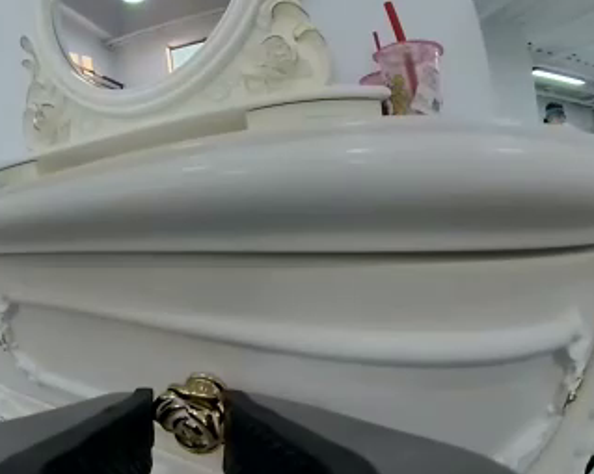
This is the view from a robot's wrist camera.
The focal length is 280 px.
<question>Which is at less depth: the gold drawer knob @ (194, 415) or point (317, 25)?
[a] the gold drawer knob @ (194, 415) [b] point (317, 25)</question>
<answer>a</answer>
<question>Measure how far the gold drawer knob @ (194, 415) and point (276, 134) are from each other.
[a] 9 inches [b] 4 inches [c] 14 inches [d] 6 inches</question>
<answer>b</answer>
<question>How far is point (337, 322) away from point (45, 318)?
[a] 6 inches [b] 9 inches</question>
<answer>a</answer>
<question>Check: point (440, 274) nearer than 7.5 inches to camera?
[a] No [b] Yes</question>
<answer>b</answer>
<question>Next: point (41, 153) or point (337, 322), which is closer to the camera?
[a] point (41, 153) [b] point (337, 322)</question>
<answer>b</answer>
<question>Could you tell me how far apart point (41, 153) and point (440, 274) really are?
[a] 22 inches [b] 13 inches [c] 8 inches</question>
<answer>a</answer>
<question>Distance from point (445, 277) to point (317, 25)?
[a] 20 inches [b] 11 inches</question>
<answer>a</answer>
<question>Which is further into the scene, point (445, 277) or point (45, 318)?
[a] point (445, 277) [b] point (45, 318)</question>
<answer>b</answer>
